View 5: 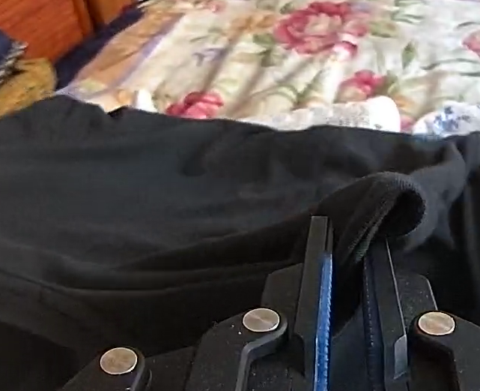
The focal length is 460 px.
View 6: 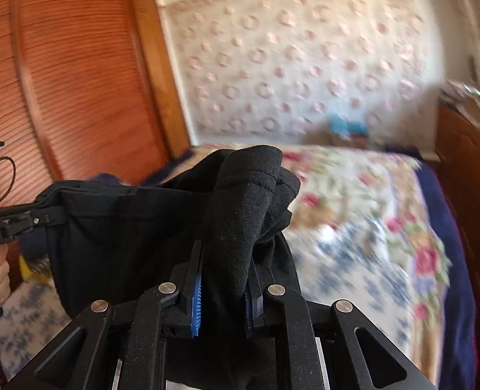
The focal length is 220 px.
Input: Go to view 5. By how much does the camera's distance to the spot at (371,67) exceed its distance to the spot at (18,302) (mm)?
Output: 696 millimeters
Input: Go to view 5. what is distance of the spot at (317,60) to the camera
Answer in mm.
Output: 997 millimeters
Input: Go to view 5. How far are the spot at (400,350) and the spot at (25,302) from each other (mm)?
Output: 236 millimeters
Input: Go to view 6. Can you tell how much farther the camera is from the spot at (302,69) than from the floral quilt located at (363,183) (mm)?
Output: 710 millimeters
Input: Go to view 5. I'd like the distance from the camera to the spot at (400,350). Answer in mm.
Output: 78 millimeters
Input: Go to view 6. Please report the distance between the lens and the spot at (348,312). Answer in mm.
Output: 64 millimeters
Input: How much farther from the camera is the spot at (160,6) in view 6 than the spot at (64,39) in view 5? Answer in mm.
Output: 265 millimeters
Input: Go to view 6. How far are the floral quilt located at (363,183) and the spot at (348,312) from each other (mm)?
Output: 950 millimeters
